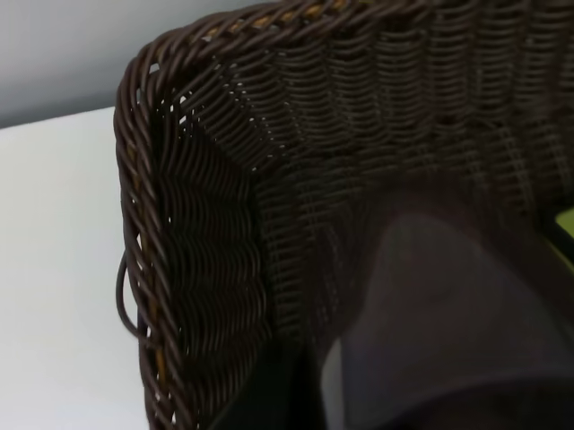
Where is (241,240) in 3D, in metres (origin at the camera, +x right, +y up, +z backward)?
(-0.026, -0.016, -0.323)

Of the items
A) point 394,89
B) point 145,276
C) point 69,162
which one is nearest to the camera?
point 145,276

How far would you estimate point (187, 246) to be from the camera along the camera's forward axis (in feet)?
0.889

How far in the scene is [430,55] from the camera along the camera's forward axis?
10.83 inches

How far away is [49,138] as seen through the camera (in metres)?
0.364

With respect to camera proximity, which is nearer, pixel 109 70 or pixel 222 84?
pixel 222 84

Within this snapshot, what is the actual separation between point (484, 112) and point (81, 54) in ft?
0.843

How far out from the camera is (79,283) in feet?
1.140

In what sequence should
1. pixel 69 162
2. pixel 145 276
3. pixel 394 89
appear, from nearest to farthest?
pixel 145 276
pixel 394 89
pixel 69 162

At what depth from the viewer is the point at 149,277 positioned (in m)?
0.242

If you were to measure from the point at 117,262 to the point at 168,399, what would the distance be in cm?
13.2

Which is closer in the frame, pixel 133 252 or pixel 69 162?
pixel 133 252

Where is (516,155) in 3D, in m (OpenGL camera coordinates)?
(0.132, 0.033, -0.314)

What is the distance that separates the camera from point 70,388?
13.37 inches

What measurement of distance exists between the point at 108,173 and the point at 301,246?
134 millimetres

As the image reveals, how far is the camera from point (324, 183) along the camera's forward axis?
330 millimetres

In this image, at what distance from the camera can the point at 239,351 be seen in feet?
0.966

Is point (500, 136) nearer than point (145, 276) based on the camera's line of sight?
No

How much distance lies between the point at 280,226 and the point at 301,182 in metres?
0.030

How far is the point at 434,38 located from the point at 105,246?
0.229 meters

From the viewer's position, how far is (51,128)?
1.197 ft

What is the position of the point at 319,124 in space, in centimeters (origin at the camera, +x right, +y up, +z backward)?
(2.0, 5.1, -31.3)

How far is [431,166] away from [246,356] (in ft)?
0.499
